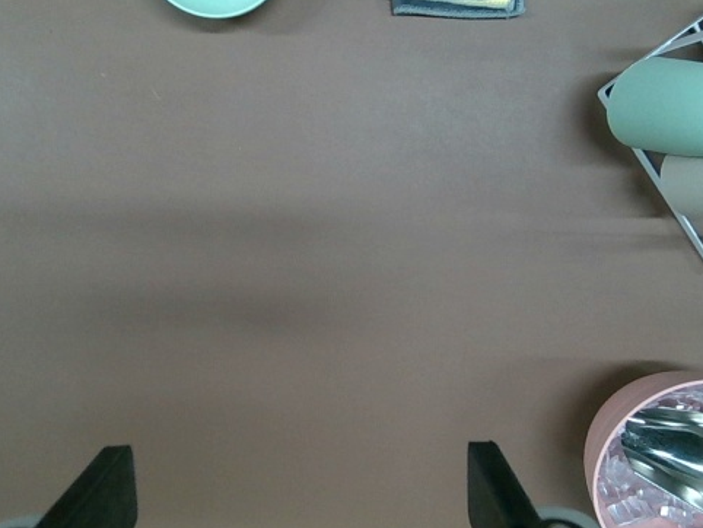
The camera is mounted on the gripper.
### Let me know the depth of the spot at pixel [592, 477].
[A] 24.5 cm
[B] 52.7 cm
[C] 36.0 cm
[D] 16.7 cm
B

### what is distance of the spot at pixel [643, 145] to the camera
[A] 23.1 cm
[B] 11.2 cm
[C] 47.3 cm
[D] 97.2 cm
C

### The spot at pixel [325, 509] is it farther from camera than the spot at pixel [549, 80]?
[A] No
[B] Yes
B

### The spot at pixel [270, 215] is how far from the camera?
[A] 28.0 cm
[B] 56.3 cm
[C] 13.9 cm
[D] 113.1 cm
B

